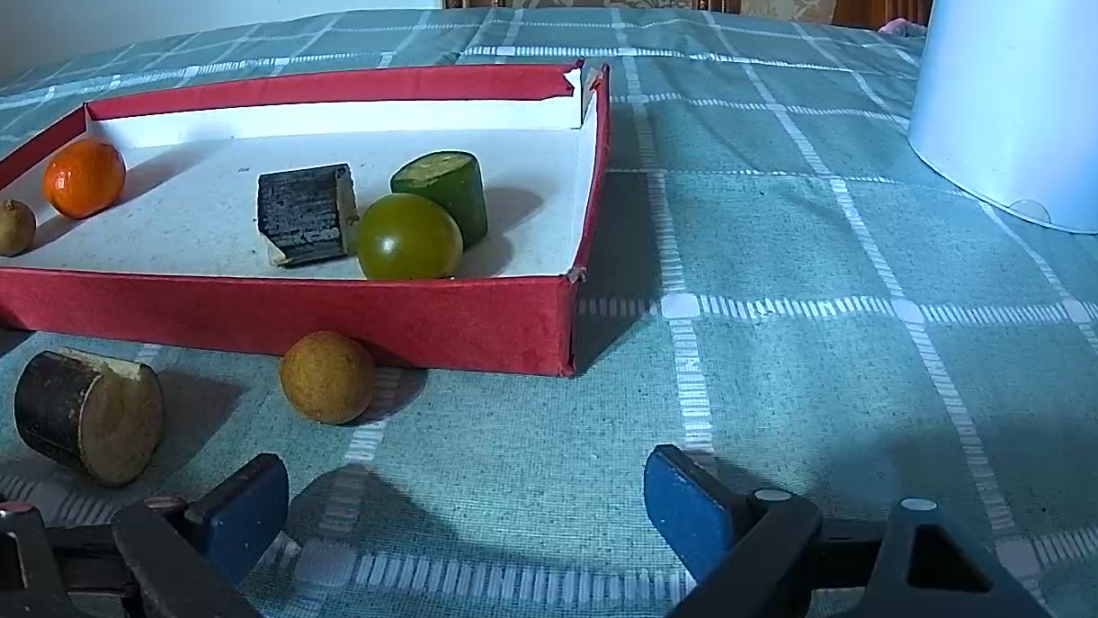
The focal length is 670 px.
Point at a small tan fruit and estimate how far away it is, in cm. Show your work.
Location: (326, 371)
Edge pixels: (280, 377), (373, 377)
Span in the image = 373 - 280 = 93 px
Actual span ~ 2.6 cm
Depth = focal length * actual span / span in the image = 670 * 2.6 / 93 = 18.7 cm
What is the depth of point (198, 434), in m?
0.183
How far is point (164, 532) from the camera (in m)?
0.081
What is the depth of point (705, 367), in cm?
19.2
